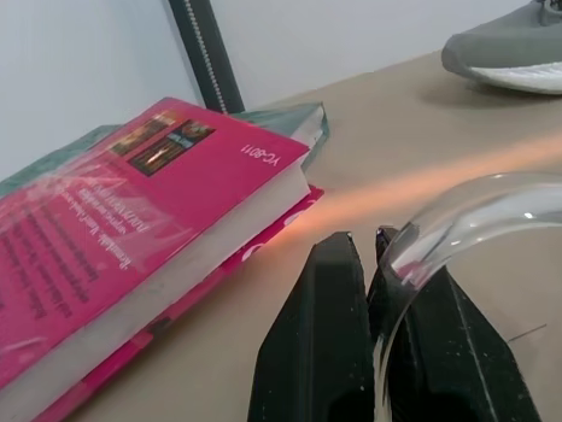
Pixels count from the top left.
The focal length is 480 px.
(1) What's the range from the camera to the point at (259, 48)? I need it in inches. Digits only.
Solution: 27.7
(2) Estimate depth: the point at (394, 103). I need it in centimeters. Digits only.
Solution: 42.0
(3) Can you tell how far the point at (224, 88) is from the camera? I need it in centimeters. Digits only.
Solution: 69.9
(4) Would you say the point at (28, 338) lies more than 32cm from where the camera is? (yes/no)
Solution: No
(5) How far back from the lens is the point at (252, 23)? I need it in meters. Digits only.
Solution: 0.691
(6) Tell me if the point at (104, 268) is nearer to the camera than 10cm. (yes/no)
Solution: No
